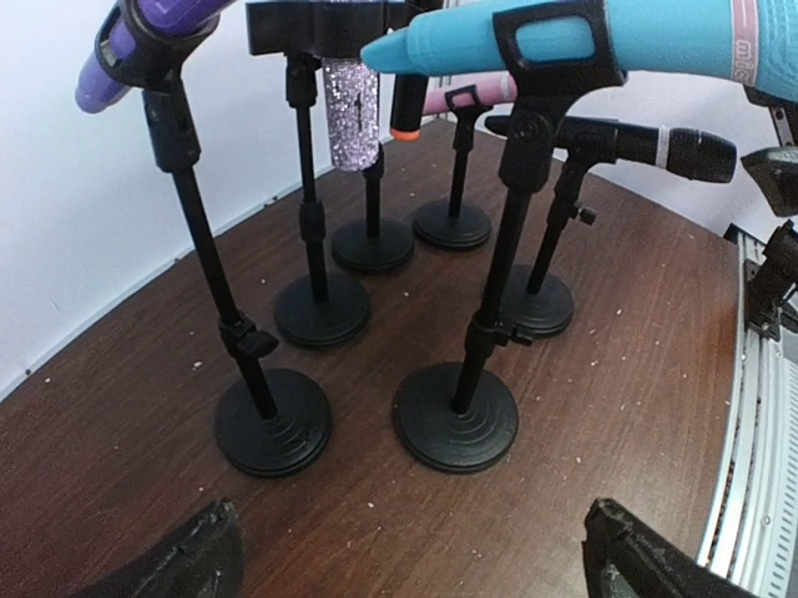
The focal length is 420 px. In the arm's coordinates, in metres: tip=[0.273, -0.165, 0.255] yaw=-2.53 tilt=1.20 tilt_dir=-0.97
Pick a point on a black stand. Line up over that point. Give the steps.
Black stand: pixel (455, 414)
Where the gripper would land: below the picture
Offset right in the picture ≈ 0.042 m
Offset up in the picture ≈ 0.167 m
Picture right, in the arm's axes = (cos(yaw), sin(yaw)) = (cos(-2.53), sin(-2.53)) = (-0.819, -0.574)
Picture up, in the arm's axes = (-sin(yaw), cos(yaw)) = (0.574, -0.819)
Move = offset right · picture right + offset up · picture up = 0.042 · (-0.819, -0.574) + 0.167 · (0.574, -0.819) = (0.061, -0.161) m
Target = tip + move = (0.273, -0.165) + (0.061, -0.161) = (0.334, -0.326) m
Distance to move = √(0.061² + (-0.161)²) = 0.172 m
Lined up already (within 0.02 m)? 0.172 ≥ 0.02, so no
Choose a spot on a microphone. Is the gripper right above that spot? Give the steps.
Microphone: pixel (693, 155)
Where the gripper would land: below the picture
Offset right in the picture ≈ 0.225 m
Offset up in the picture ≈ 0.256 m
Picture right, in the arm's axes = (cos(yaw), sin(yaw)) = (cos(-2.53), sin(-2.53)) = (-0.819, -0.574)
Picture up, in the arm's axes = (-sin(yaw), cos(yaw)) = (0.574, -0.819)
Move = offset right · picture right + offset up · picture up = 0.225 · (-0.819, -0.574) + 0.256 · (0.574, -0.819) = (-0.037, -0.339) m
Target = tip + move = (0.273, -0.165) + (-0.037, -0.339) = (0.236, -0.504) m
Distance to move = √((-0.037)² + (-0.339)²) = 0.341 m
Lined up (within 0.02 m)? 0.341 ≥ 0.02, so no
